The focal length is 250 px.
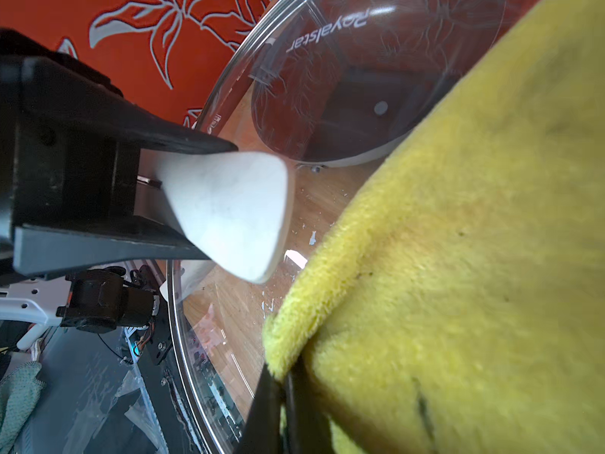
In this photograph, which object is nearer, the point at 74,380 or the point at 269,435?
the point at 269,435

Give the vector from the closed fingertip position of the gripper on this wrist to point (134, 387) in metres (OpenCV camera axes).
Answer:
(-0.292, 0.217, 0.337)

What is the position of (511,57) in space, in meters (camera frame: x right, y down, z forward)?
(0.060, -0.046, 0.077)

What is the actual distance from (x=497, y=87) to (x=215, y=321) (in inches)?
16.43

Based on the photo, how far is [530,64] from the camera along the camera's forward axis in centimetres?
7.6

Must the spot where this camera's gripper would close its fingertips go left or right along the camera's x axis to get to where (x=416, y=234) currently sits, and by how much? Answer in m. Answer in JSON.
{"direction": "right", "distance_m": 0.039}

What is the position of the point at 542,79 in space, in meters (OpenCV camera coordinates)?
(0.067, -0.039, 0.076)

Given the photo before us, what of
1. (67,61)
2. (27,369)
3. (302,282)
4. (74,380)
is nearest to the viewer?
(302,282)

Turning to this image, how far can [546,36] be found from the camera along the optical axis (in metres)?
0.078

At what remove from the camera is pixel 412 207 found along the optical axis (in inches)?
2.92

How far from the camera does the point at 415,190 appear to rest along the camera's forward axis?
2.90 inches

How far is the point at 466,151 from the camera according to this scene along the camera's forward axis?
2.91 inches

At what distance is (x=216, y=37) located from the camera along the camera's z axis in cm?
63.8

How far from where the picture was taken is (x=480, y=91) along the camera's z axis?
0.247 ft

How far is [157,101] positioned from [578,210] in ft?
2.444

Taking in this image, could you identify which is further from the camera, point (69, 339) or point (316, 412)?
point (69, 339)

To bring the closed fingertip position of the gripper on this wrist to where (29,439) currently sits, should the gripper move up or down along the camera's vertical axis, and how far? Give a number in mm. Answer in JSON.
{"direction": "down", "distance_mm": 391}

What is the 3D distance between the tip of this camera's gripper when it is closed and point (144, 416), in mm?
468

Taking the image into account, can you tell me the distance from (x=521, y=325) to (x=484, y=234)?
2.1 centimetres

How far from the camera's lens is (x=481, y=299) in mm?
69

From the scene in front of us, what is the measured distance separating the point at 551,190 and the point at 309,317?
72mm

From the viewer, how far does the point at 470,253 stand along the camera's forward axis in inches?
2.79

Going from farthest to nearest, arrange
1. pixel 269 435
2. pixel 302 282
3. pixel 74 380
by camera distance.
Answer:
pixel 74 380
pixel 302 282
pixel 269 435

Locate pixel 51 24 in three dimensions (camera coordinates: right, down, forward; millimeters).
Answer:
(-468, -352, 429)

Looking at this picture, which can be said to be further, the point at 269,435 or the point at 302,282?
the point at 302,282

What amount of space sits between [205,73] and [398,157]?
29.26 inches

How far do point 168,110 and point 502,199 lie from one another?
0.739 metres
